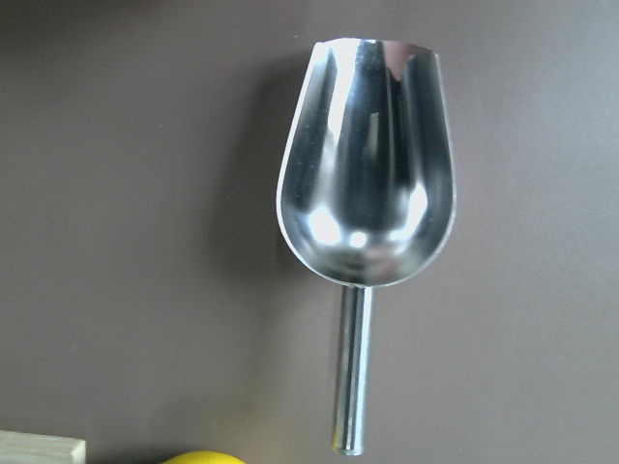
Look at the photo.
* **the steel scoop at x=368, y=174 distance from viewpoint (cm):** 27
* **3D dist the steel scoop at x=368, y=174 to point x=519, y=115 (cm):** 11
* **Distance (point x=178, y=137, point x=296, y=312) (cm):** 14
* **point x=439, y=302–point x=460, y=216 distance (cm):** 6
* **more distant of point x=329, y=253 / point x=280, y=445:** point x=280, y=445
